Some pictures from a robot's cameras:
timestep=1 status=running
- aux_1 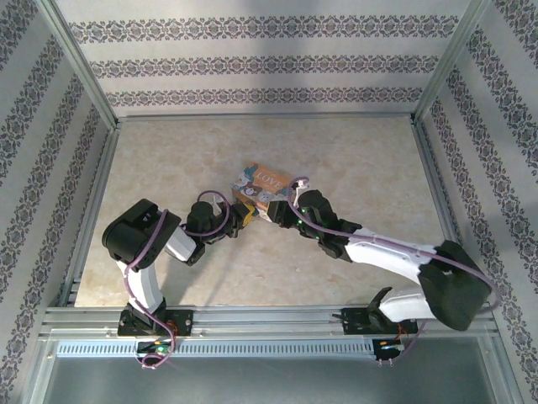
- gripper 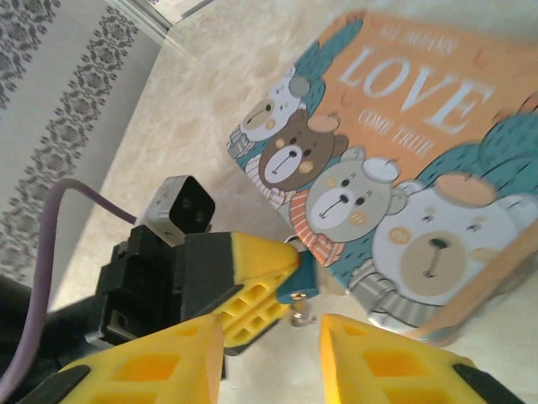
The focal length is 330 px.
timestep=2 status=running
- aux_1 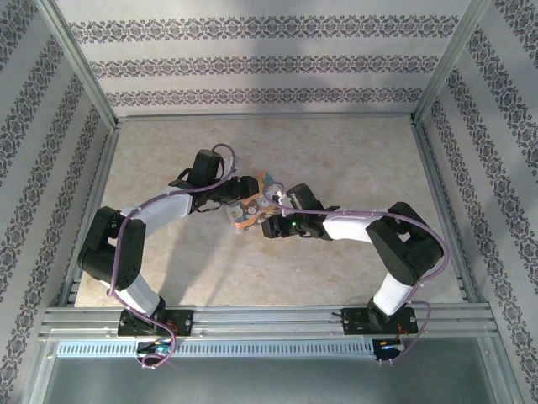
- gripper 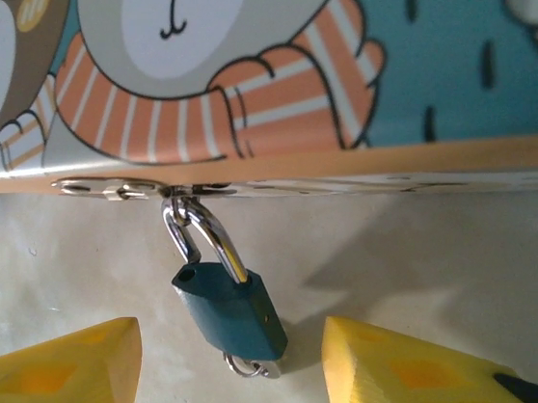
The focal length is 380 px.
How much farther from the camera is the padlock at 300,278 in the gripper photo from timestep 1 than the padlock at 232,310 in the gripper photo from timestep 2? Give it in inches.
3.9 inches
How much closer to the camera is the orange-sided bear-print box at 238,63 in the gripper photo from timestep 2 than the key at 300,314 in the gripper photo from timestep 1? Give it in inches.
8.0 inches
